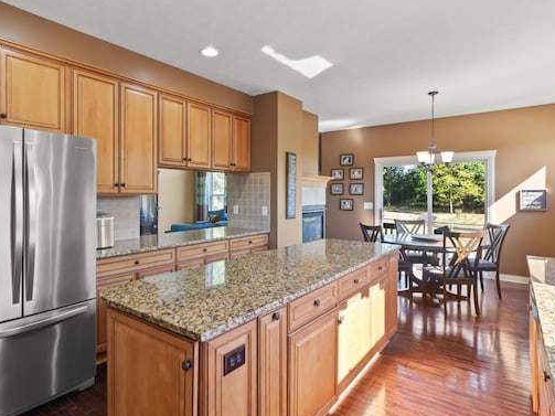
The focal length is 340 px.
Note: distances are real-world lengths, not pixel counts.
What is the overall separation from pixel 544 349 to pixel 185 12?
2.85 m

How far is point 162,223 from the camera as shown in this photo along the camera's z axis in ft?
24.5

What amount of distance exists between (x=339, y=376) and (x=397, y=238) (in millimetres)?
3103

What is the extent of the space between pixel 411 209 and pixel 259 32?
476cm

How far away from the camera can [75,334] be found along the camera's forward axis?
2199 mm

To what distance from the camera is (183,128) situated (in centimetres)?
370

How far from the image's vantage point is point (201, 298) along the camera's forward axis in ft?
4.79

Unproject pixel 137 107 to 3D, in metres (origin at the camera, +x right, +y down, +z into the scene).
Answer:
(-1.36, -0.97, 3.22)

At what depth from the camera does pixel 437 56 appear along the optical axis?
11.4 feet

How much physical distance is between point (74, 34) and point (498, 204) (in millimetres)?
6154

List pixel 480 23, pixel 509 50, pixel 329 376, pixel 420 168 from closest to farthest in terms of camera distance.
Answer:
1. pixel 329 376
2. pixel 480 23
3. pixel 509 50
4. pixel 420 168

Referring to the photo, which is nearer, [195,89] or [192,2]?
[192,2]

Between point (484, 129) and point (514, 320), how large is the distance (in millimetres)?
3271

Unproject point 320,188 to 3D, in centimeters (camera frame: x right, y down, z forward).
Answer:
(72, -34, 594)

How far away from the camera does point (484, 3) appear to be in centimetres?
258

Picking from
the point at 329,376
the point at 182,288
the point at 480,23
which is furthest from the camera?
the point at 480,23

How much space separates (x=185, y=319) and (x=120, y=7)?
7.82 feet

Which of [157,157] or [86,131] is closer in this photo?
[86,131]

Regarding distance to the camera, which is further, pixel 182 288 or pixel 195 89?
pixel 195 89

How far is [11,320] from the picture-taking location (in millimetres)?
1870

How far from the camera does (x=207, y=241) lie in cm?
350

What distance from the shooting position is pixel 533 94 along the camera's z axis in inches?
193

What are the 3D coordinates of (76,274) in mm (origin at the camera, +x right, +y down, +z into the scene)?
(-1368, 450, 2208)
